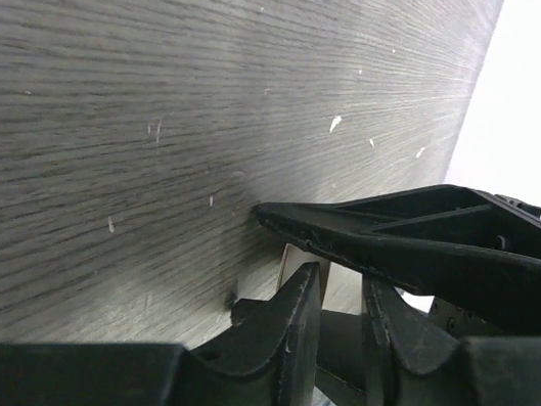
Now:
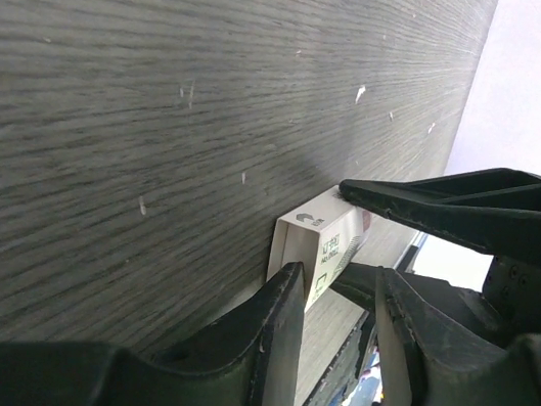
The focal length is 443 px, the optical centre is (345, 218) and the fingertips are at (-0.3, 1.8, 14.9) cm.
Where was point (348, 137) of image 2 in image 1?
[323, 163]
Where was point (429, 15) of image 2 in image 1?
[411, 50]
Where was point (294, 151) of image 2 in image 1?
[264, 177]
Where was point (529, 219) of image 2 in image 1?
[466, 256]
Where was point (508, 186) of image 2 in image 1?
[451, 208]
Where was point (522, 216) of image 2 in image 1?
[458, 252]
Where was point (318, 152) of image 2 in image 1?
[290, 177]
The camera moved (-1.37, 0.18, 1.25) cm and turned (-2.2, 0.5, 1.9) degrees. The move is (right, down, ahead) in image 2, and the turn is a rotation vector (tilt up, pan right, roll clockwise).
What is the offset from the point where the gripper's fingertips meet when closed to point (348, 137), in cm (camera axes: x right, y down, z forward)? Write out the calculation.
In image 1: (323, 163)
Lens distortion: small
Corrected for the turn = (323, 163) rotated by (2.2, -0.5, -1.9) degrees = (317, 146)
Disparity in x = 317 − 348 = -31 px
Pixels from centre = 317 − 345 = -28 px
Depth = (focal length × move right − pixels from centre × move ahead) ÷ disparity = (443 × (-1.37) − (-28) × 1.25) ÷ (-31) = (-606.91 − (-35)) ÷ (-31) = -571.91 ÷ (-31) = 18.4 cm
Right of the camera = (x − centre x) × depth ÷ focal length = (348 − 345) × 18.4 ÷ 443 = 0.1 cm
Down from the camera = (y − centre y) × depth ÷ focal length = (137 − 218) × 18.4 ÷ 443 = -3.4 cm
Offset = (right, down, depth) − fingertips = (0.1, -3.4, 18.4) − (-0.3, 1.8, 14.9) = (0.4, -5.2, 3.5) cm
Between the fingers? no
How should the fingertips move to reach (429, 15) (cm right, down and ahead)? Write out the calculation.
In image 1: (411, 50)
Lens distortion: small
Corrected for the turn = (411, 50) rotated by (2.2, -0.5, -1.9) degrees = (402, 28)
Disparity in x = 402 − 429 = -27 px
Pixels from centre = 402 − 345 = 57 px
Depth = (focal length × move right − pixels from centre × move ahead) ÷ disparity = (443 × (-1.37) − 57 × 1.25) ÷ (-27) = (-606.91 − 71.25) ÷ (-27) = -678.16 ÷ (-27) = 25.1 cm
Right of the camera = (x − centre x) × depth ÷ focal length = (429 − 345) × 25.1 ÷ 443 = 4.8 cm
Down from the camera = (y − centre y) × depth ÷ focal length = (15 − 218) × 25.1 ÷ 443 = -11.5 cm
Offset = (right, down, depth) − fingertips = (4.8, -11.5, 25.1) − (-0.3, 1.8, 14.9) = (5.1, -13.3, 10.2) cm
Between the fingers? no
